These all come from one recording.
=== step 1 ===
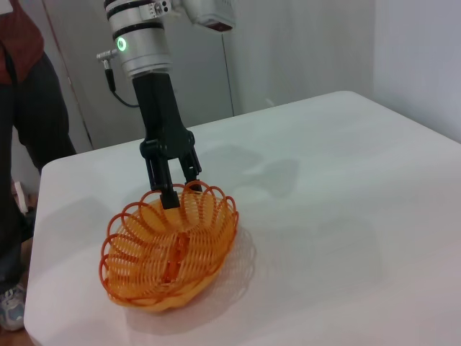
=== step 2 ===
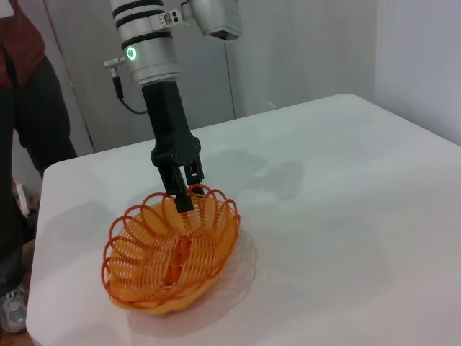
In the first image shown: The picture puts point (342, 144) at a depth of 703 millimetres.
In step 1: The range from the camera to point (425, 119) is 756 millimetres.
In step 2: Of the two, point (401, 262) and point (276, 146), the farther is point (276, 146).
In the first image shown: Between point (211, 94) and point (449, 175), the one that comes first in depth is point (449, 175).
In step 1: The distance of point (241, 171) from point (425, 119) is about 342 millimetres.
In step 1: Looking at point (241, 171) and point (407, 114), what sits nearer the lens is point (241, 171).
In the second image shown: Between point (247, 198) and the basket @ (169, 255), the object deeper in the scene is point (247, 198).
